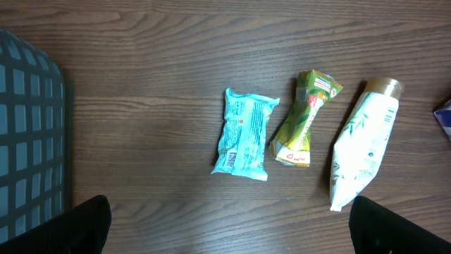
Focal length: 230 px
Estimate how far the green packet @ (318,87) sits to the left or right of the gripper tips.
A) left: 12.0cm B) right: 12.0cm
B) right: 12.0cm
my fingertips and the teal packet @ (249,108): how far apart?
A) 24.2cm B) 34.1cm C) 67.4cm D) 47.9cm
A) 24.2cm
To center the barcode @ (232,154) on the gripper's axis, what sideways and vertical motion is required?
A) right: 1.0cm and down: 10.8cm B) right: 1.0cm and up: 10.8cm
A) right: 1.0cm and down: 10.8cm
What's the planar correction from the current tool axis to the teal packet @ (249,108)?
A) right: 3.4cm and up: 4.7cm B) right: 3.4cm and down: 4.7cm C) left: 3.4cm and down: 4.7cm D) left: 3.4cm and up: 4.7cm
B) right: 3.4cm and down: 4.7cm
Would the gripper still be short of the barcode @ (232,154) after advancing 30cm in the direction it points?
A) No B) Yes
A) No
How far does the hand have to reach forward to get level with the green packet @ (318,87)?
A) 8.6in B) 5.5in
A) 8.6in
